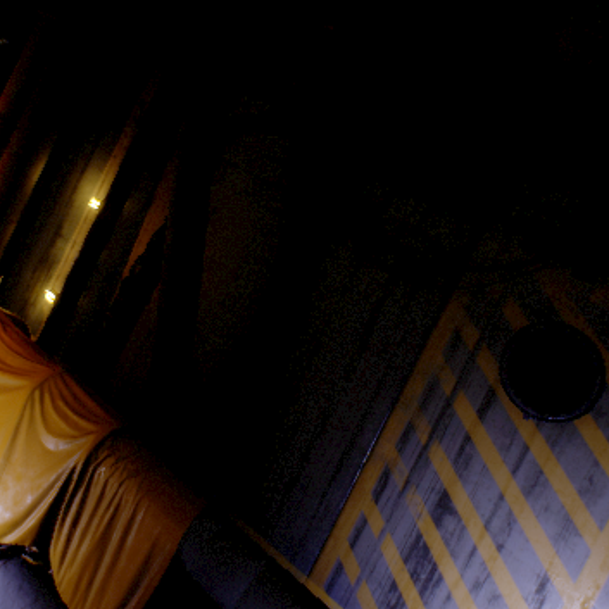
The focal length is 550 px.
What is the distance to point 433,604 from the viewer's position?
497 cm

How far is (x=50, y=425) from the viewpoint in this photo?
557 centimetres

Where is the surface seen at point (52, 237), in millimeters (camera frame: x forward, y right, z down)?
(7770, -3413, -976)

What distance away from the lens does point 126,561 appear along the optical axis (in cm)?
501

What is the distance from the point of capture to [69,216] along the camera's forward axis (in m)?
7.65

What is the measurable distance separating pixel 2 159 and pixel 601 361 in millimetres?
6669

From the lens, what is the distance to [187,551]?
474cm

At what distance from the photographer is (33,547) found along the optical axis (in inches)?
231

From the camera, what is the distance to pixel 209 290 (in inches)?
253

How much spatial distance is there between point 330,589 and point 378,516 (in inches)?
33.1

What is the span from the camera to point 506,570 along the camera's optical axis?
15.4ft

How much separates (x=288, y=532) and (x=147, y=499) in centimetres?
149

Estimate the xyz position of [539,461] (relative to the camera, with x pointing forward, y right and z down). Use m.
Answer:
(4.63, 1.97, 1.28)

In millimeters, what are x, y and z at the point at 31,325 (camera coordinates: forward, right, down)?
(7776, -3627, 219)

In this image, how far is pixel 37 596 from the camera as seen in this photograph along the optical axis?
5.65 metres

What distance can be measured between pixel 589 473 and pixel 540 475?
372mm

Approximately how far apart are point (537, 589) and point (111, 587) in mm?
3551
